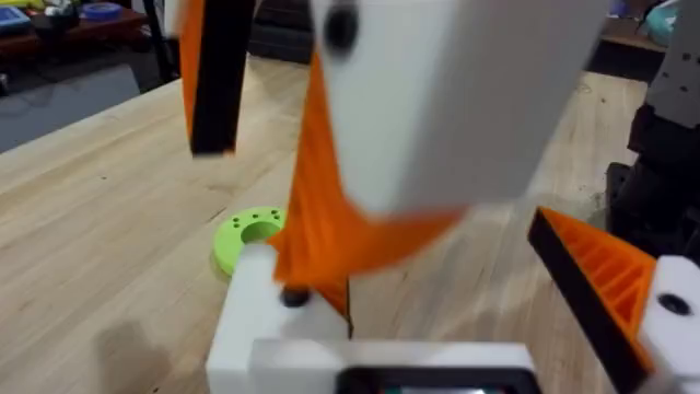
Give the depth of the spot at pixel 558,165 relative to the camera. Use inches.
21.2
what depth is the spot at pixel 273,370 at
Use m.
0.096
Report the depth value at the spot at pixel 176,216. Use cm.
42.9
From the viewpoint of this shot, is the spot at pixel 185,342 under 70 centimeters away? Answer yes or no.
yes
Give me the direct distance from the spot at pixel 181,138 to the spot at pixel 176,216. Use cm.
17.1
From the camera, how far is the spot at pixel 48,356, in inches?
11.7
